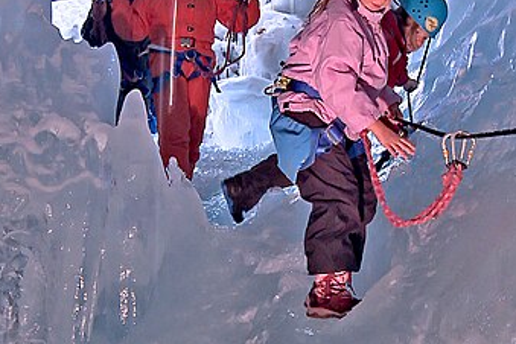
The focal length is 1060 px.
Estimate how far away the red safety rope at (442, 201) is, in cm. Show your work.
Opposite edges: (364, 145), (475, 145)
True size: about 26.8 cm
Size in pixels = 475 - 364 = 111 px
Distance = focal length * true size / size in pixels = 1060 * 26.8 / 111 = 255.9 cm
